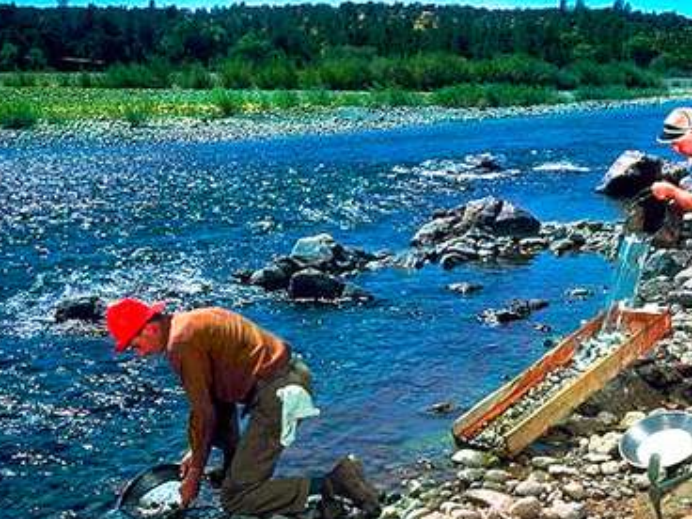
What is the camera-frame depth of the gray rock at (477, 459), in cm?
665.6
